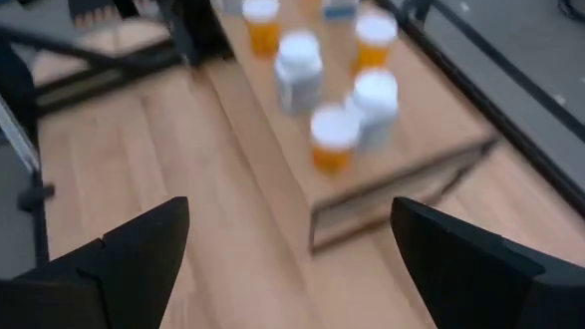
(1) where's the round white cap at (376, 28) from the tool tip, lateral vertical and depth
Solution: right by 0.113 m, up by 0.060 m, forward by 0.288 m
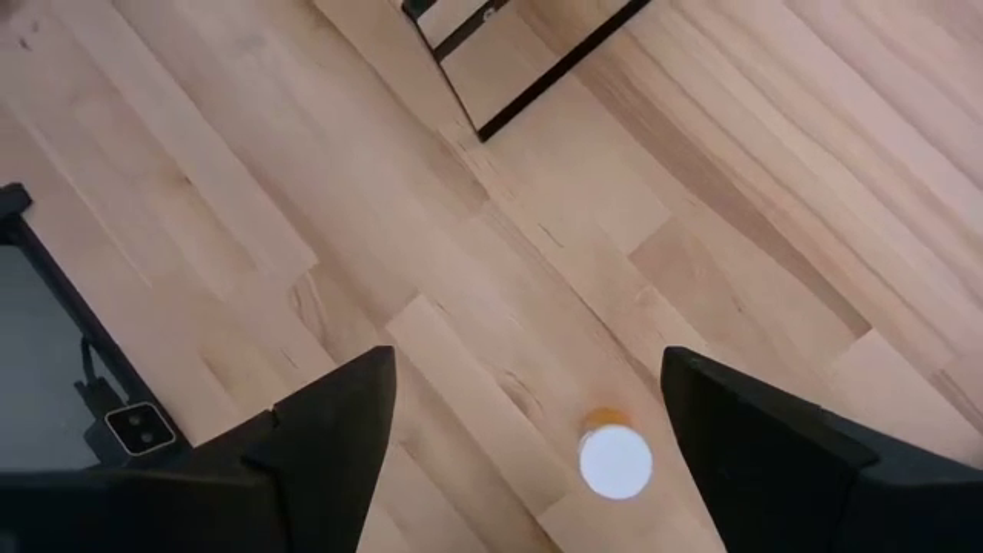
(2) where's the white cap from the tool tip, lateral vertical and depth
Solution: right by 0.069 m, down by 0.154 m, forward by 0.157 m
